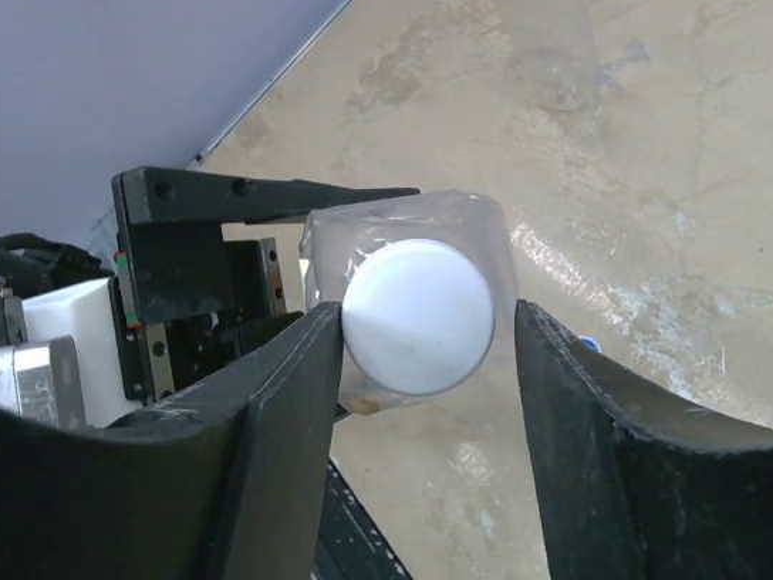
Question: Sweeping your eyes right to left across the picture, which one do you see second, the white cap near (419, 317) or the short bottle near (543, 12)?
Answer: the white cap

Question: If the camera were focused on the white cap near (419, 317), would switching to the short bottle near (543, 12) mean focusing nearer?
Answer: no

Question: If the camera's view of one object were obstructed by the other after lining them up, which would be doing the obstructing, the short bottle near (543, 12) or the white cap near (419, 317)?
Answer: the white cap

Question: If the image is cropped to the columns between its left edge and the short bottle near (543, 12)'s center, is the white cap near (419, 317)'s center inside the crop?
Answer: yes

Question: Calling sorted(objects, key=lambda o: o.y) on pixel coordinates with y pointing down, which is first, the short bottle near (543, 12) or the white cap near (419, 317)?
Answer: the short bottle

